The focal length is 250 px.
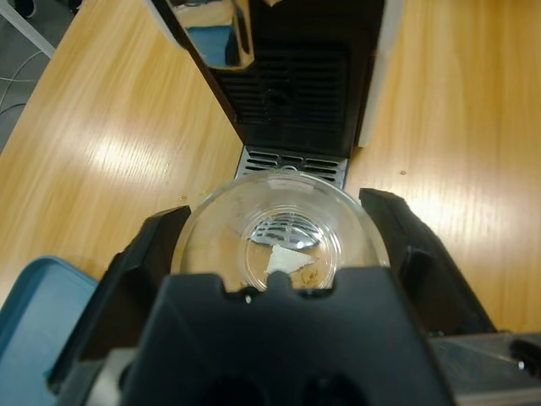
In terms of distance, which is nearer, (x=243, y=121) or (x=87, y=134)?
(x=243, y=121)

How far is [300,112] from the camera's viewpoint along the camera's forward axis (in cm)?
14.8

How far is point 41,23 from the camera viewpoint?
1712mm

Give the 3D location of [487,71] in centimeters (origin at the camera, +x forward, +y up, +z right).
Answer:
(20.7, 12.5, 17.9)

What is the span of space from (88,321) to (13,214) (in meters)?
0.31

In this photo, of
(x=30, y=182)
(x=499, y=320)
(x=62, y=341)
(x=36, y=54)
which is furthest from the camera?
(x=36, y=54)

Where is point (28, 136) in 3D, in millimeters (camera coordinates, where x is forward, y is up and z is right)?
(294, 100, -299)

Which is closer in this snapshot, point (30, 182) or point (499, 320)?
point (499, 320)

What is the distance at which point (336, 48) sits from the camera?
103 millimetres

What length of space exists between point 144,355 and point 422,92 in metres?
0.26

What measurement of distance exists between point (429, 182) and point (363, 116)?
8.0 cm

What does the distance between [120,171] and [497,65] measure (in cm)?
35.8

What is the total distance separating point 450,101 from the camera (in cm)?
20.7

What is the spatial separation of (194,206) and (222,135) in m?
0.07

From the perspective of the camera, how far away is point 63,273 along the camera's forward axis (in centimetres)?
23.1

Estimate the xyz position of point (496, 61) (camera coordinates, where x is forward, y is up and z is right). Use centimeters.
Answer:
(20.8, 13.5, 18.9)

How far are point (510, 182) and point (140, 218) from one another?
1.001ft

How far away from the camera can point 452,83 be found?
21.0cm

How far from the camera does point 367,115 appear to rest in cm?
16.1

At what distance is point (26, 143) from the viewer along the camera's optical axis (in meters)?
0.29

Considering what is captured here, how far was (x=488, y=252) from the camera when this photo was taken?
0.569ft

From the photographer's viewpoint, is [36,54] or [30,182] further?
[36,54]

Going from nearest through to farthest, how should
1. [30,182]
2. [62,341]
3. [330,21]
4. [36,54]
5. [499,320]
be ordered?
[330,21] → [499,320] → [62,341] → [30,182] → [36,54]
